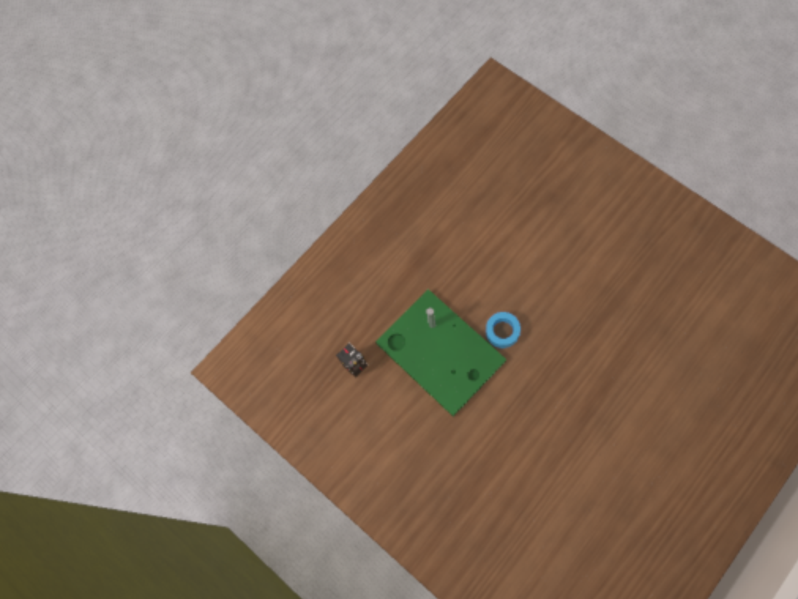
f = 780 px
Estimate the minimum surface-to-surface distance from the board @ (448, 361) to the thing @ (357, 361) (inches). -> Approximately 1.2 inches
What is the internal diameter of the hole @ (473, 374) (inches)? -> Approximately 0.7 inches
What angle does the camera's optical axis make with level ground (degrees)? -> Approximately 71 degrees
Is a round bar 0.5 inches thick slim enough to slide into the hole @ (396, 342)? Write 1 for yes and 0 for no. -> 1
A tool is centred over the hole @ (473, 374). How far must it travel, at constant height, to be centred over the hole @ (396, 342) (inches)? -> Approximately 4.9 inches
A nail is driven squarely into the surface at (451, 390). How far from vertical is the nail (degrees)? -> Approximately 0 degrees
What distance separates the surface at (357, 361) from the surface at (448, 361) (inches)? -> Approximately 5.4 inches
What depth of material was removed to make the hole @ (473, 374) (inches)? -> Approximately 0.4 inches
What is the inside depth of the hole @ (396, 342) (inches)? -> Approximately 0.4 inches
